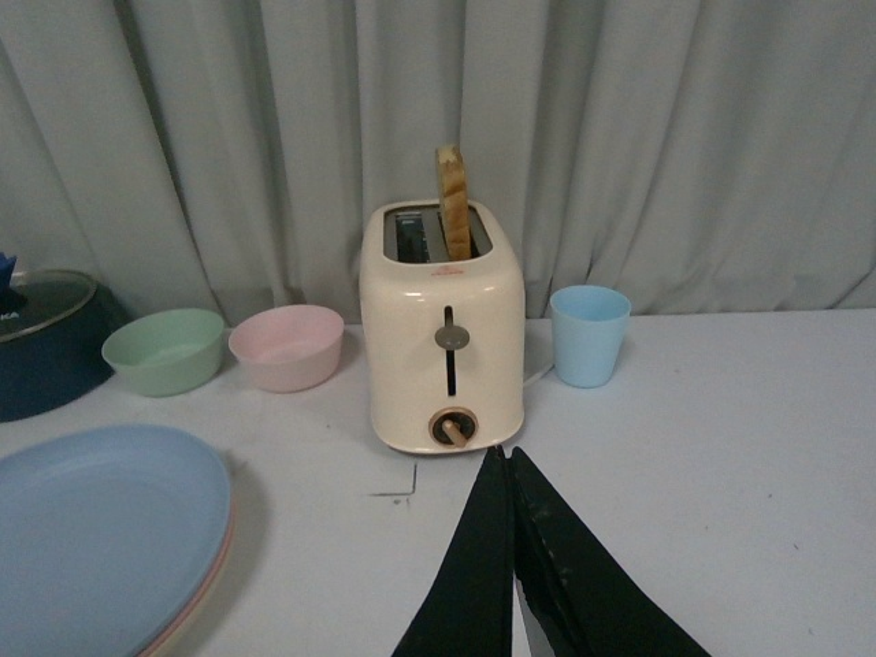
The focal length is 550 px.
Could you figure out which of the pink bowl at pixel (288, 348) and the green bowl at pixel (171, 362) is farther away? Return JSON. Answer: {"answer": "pink bowl"}
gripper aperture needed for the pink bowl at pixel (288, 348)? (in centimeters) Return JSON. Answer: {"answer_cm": 11.1}
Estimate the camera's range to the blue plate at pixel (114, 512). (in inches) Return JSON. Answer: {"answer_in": 16.2}
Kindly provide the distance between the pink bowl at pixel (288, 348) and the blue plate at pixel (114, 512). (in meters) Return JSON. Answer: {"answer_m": 0.246}
